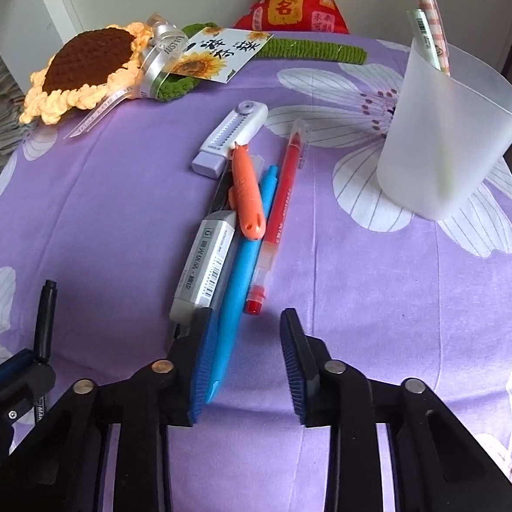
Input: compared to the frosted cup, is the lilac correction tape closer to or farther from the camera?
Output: Farther
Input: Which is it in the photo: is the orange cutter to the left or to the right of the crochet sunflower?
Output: Right
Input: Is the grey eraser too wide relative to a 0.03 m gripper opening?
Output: No
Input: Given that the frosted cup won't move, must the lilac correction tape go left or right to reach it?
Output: Right
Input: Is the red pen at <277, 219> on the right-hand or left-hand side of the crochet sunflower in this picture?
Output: Right
